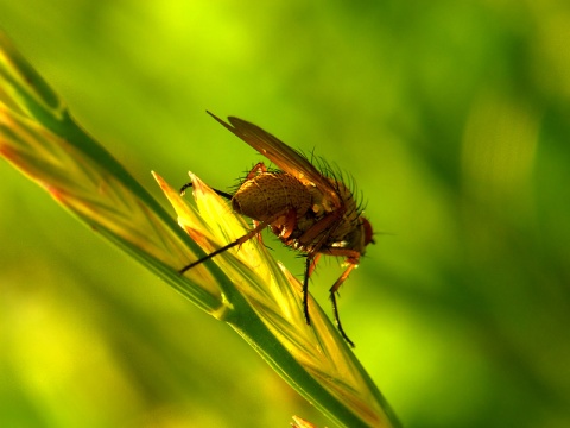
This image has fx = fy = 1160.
Seen from the camera, the fly at pixel [296, 209] lies at a depth of 5.3 cm.
The physical length of the fly at pixel [296, 209] comes to roughly 1.2 cm.
